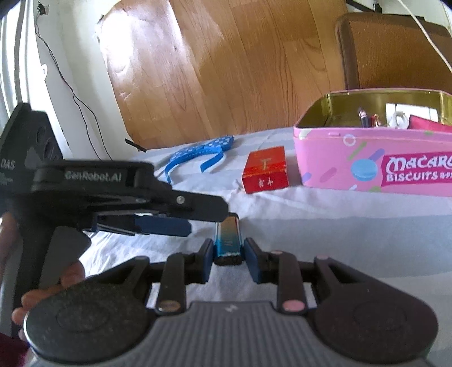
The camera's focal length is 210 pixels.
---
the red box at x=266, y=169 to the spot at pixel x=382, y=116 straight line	343 millimeters.
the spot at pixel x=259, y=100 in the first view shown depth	490 millimeters.
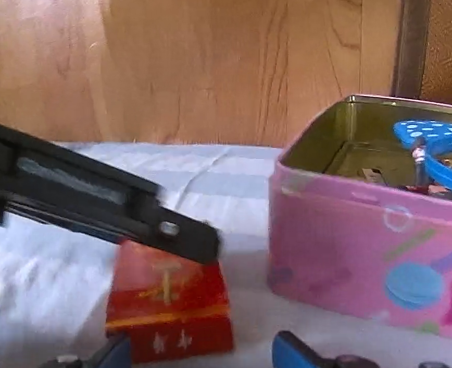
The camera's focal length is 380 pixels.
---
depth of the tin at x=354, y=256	171 millimeters.
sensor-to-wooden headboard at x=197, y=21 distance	447 millimeters.
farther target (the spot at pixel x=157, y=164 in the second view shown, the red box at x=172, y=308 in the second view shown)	The spot at pixel x=157, y=164 in the second view shown.
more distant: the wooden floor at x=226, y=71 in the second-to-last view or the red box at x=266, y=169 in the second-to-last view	The wooden floor.
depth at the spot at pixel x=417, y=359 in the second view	149 millimeters.
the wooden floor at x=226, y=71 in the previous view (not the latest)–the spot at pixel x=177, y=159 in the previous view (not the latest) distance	251 millimeters.
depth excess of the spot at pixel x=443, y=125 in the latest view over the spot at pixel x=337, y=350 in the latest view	152 millimeters.
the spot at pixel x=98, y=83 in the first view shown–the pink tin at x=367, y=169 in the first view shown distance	860 millimeters.
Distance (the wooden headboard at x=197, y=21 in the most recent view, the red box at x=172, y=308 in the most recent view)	384 millimeters.
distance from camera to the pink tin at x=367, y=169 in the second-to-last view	180 millimeters.
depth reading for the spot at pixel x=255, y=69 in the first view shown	439 millimeters.
